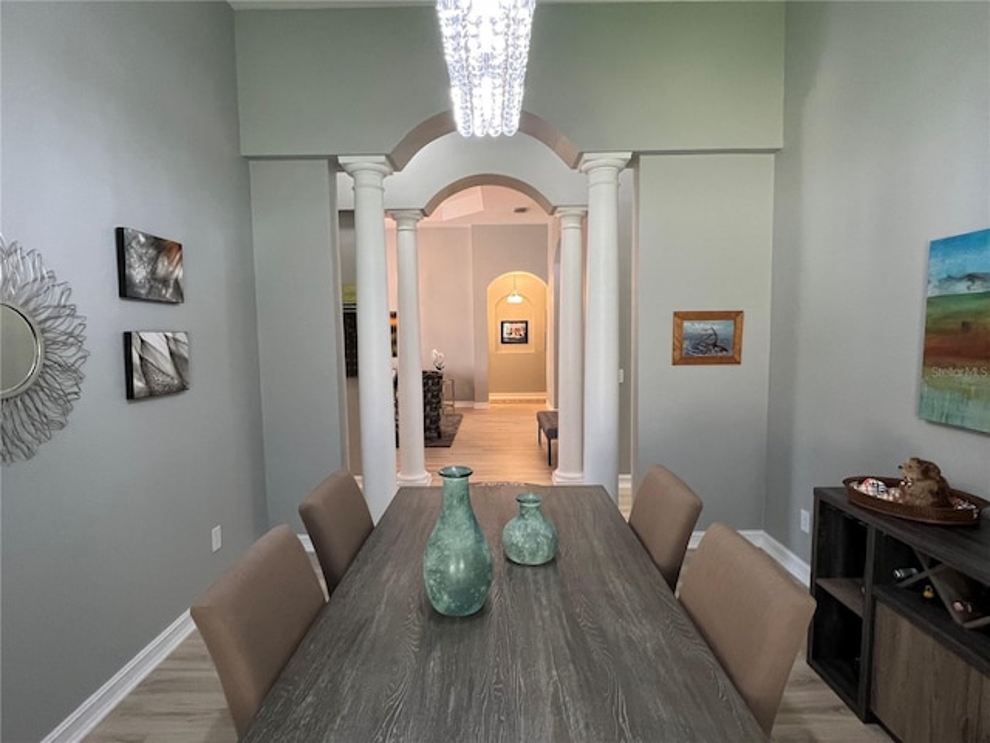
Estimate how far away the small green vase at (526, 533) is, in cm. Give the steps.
Endpoints: (529, 492), (529, 566)
Physical size ≈ 21.4 cm
Apparent size = 566 - 492 = 74 px
Focal length ≈ 500 px
Distance from the camera = focal length * physical size / apparent size = 500 * 21.4 / 74 = 144.6 cm
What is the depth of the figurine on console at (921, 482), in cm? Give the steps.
Endpoints: (898, 486), (949, 486)
Physical size ≈ 16.5 cm
Apparent size = 949 - 898 = 51 px
Distance from the camera = focal length * physical size / apparent size = 500 * 16.5 / 51 = 161.8 cm
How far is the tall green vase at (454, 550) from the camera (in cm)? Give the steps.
Endpoints: (458, 465), (458, 617)
Physical size ≈ 34.9 cm
Apparent size = 617 - 465 = 152 px
Distance from the camera = focal length * physical size / apparent size = 500 * 34.9 / 152 = 114.8 cm
